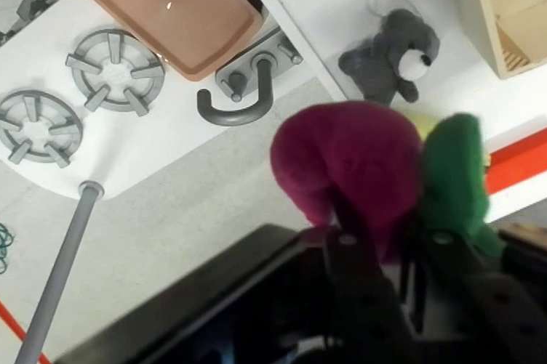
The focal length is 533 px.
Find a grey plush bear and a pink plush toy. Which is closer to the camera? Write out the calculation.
Grey plush bear: pixel (392, 56), depth: about 33.5 cm
Pink plush toy: pixel (363, 156), depth: about 15.1 cm
Depths: 15.1 < 33.5
Closer to the camera: pink plush toy
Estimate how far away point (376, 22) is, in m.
0.351
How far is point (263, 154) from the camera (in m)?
1.447
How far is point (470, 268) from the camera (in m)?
0.114
